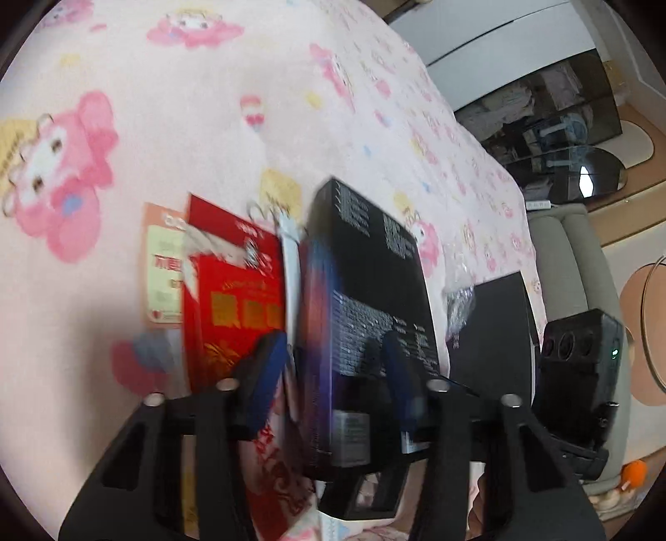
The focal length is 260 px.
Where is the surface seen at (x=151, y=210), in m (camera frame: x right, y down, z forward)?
(-0.085, -0.029, 0.096)

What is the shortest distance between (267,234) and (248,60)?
0.491ft

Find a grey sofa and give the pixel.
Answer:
(574, 257)

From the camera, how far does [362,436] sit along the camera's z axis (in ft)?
0.333

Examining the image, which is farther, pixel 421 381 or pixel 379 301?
pixel 379 301

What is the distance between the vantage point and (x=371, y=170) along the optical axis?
9.69 inches

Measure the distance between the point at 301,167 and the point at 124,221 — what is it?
12.9cm

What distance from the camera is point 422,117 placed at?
1.565 feet

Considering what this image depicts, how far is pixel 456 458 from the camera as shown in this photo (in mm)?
45

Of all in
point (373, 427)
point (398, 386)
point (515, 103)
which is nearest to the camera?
point (398, 386)

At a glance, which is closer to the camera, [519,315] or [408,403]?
[408,403]

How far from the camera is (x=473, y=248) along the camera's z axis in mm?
450

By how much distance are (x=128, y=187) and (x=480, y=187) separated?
35.55 inches

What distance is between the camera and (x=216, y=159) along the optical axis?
129mm

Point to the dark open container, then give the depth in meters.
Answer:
(495,332), 0.258 meters

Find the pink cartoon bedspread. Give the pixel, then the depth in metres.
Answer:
(166, 125), 0.104 metres

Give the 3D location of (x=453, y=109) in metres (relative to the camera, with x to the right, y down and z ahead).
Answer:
(0.872, -1.162, 1.407)

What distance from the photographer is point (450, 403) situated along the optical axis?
0.065 m

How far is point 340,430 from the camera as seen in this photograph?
0.097 m

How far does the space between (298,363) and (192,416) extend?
0.066m
